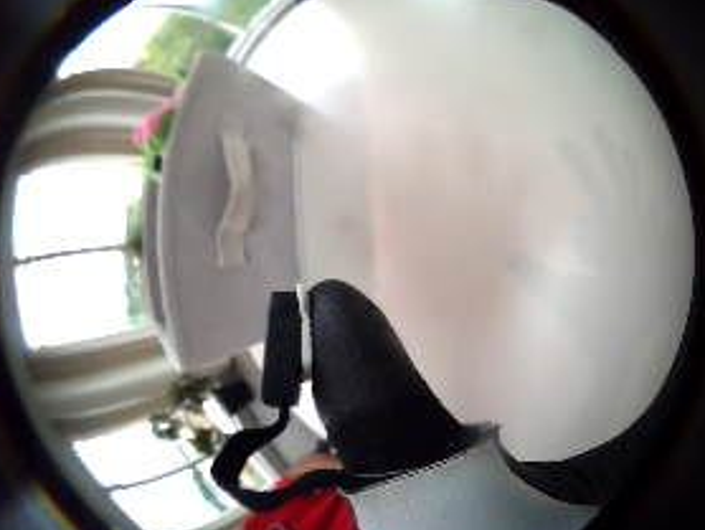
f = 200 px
<question>Please tell me the depth of the spot at pixel <336, 193> as seen from the camera.
a) 5.7 centimeters
b) 3.0 centimeters
c) 20.6 centimeters
d) 10.9 centimeters</question>
<answer>c</answer>
<question>Out of the spot at pixel <391, 226> and the spot at pixel <232, 259>, which one is the farther away?
a) the spot at pixel <232, 259>
b) the spot at pixel <391, 226></question>
<answer>b</answer>
<question>does the spot at pixel <462, 186> sit closer to the lens than the spot at pixel <353, 275> does
a) No
b) Yes</question>
<answer>b</answer>
<question>the depth at the spot at pixel <262, 287>?
a) 62.0 centimeters
b) 41.0 centimeters
c) 17.9 centimeters
d) 27.0 centimeters</question>
<answer>c</answer>
<question>The spot at pixel <434, 168> — depth?
a) 67.9 centimeters
b) 15.6 centimeters
c) 141.4 centimeters
d) 32.6 centimeters</question>
<answer>b</answer>
